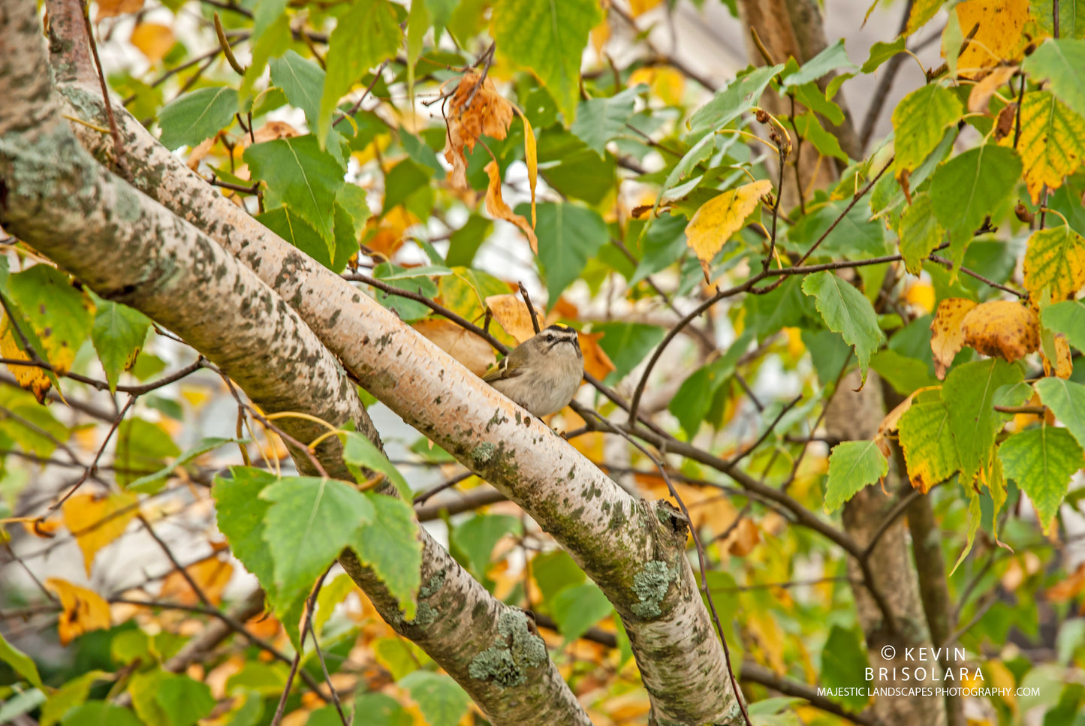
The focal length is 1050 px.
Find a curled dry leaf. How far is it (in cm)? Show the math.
Pixel: (473, 121)
Opposite edges: (453, 185), (488, 76)
Apparent size = √((488 - 453)² + (185 - 76)²) = 114 px
Physical size ≈ 6.7 cm
Depth = focal length × physical size / apparent size = 1050 × 6.7 / 114 = 61.7 cm
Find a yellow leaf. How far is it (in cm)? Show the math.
Pixel: (721, 219)
Opposite edges: (694, 251), (761, 179)
Apparent size = √((761 - 694)² + (251 - 179)²) = 98 px
Physical size ≈ 5.2 cm
Depth = focal length × physical size / apparent size = 1050 × 5.2 / 98 = 55.7 cm
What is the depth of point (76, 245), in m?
0.403
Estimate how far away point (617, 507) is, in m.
0.559
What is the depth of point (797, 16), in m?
0.885
